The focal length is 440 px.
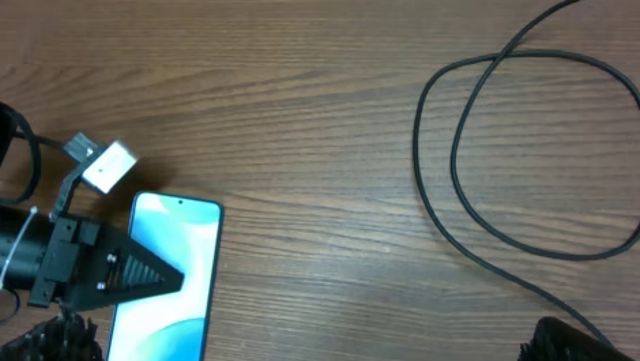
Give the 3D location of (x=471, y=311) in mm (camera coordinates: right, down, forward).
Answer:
(125, 107, 363)

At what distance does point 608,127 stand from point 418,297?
21.8 cm

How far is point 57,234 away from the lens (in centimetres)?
30.0

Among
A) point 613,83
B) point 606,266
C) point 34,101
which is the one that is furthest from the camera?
point 34,101

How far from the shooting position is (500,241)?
37.0 centimetres

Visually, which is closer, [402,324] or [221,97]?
[402,324]

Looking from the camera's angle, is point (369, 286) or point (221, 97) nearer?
point (369, 286)

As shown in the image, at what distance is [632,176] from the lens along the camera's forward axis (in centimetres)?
36.7

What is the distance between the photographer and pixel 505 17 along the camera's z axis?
408 mm

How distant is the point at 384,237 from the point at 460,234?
6.4 centimetres

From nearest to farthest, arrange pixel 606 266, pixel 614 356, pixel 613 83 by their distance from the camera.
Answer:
pixel 614 356, pixel 606 266, pixel 613 83

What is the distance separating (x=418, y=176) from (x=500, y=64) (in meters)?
0.13

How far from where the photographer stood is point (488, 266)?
0.37 metres

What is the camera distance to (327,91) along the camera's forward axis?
0.41 m

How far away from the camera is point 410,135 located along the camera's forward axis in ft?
1.30

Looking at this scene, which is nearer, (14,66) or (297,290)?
(297,290)

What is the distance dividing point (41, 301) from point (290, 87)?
0.868ft

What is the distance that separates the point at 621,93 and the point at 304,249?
30.8 centimetres

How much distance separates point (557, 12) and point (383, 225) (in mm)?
253

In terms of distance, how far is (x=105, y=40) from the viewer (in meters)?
0.46

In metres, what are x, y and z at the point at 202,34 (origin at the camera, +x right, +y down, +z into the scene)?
(-0.119, -0.147, 0.444)

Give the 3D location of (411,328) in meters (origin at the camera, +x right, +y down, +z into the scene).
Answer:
(0.076, 0.123, 0.366)

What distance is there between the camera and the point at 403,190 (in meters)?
0.39
